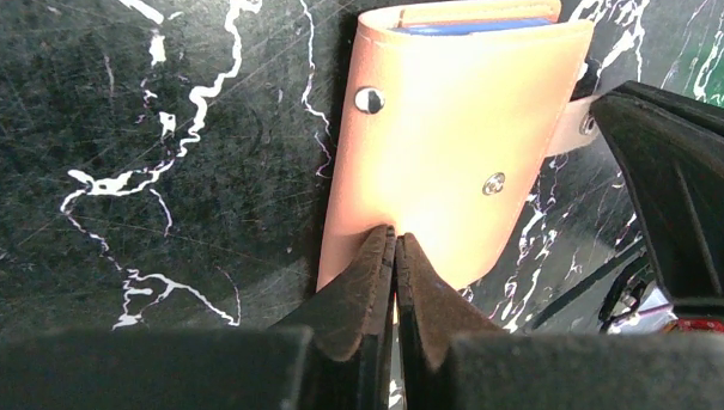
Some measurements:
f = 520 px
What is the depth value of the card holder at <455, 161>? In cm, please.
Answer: Estimated at 13.7 cm.
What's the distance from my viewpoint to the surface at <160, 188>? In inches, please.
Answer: Close to 4.2 in.
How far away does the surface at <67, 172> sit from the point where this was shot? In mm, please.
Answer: About 94 mm from the camera.
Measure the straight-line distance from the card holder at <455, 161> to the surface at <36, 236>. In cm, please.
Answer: Somewhere around 9.4 cm.
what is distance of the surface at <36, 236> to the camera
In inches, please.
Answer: I'd say 3.9 in.
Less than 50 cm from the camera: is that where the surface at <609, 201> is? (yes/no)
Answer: Yes
